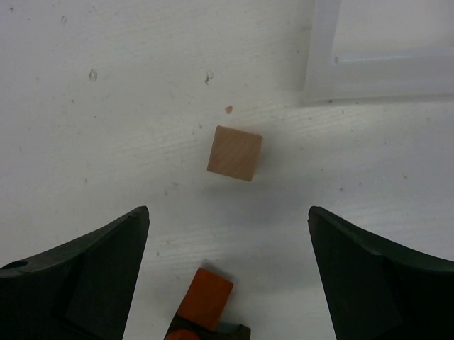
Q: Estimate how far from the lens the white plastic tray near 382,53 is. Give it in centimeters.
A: 14.4 centimeters
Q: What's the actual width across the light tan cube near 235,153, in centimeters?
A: 3.0 centimeters
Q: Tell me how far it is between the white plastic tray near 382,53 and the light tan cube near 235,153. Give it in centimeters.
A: 9.7 centimeters
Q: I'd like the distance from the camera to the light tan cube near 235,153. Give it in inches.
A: 6.9 inches
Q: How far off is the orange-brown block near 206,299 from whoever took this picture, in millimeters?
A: 203 millimeters
